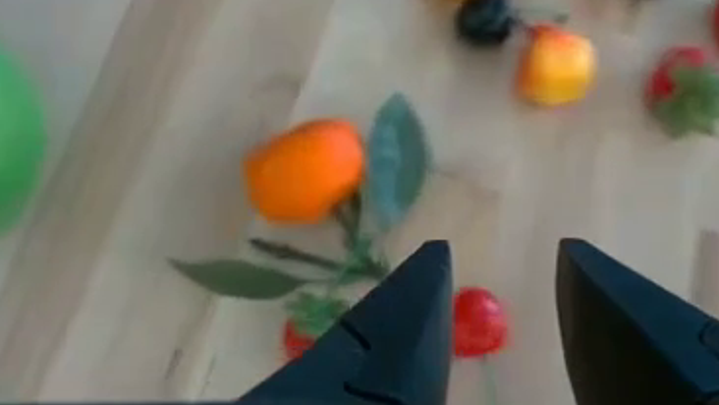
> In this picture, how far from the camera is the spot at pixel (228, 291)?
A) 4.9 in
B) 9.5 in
B
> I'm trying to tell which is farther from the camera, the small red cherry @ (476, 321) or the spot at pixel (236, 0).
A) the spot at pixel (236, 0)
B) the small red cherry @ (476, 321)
A
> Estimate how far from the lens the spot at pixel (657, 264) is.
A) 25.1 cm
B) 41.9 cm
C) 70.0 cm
A
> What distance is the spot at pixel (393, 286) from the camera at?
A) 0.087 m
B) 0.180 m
A
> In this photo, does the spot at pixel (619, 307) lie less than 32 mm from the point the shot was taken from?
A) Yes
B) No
B
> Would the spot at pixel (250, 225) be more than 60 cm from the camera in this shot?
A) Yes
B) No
B
